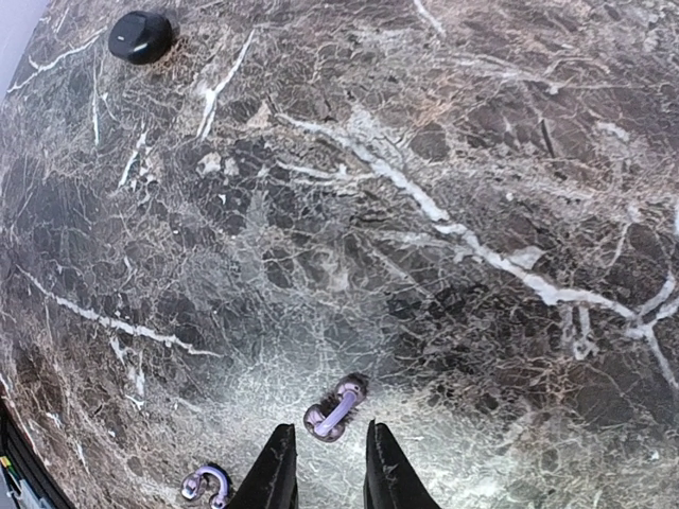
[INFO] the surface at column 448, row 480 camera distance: 0.127 m
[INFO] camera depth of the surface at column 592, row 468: 0.105 m
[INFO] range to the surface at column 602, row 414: 0.107 m
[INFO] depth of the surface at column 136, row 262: 0.196 m
